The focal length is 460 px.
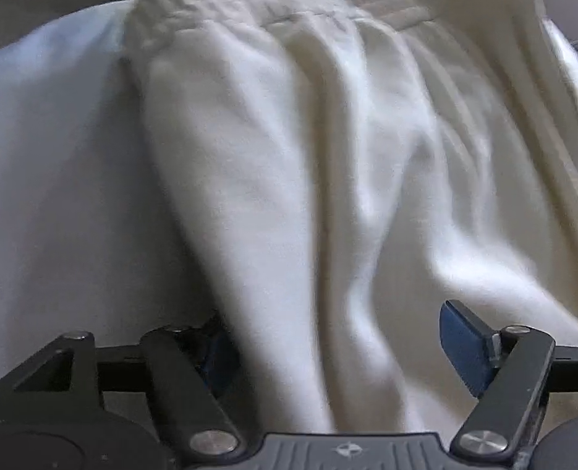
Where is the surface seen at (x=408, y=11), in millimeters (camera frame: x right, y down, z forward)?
(89, -170, 316)

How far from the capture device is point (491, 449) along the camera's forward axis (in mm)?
59

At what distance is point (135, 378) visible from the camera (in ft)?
0.308

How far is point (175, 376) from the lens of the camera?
84 millimetres

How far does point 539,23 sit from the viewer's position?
0.309 meters

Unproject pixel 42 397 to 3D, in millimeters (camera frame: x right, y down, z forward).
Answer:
(-44, 29, 70)

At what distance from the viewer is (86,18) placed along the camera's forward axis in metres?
0.208

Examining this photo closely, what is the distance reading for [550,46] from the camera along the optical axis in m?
0.311

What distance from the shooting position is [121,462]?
0.058 m

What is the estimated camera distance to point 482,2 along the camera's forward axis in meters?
0.322

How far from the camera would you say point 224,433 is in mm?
67

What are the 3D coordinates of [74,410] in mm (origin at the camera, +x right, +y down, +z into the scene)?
(-36, 30, 68)
